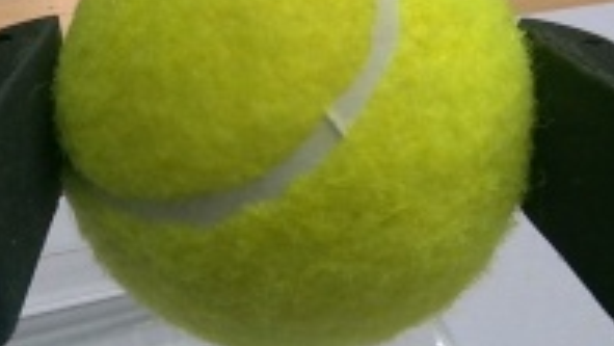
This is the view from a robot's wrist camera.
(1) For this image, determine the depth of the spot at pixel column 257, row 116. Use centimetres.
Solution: ~6.3 centimetres
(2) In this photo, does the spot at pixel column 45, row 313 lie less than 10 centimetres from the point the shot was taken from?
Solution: no
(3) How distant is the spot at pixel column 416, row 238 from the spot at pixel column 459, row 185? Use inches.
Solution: ~0.3 inches
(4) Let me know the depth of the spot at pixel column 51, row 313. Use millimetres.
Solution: ~235 millimetres
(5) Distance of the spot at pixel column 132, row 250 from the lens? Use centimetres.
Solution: ~7.2 centimetres
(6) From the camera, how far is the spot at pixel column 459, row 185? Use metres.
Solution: ~0.070 metres
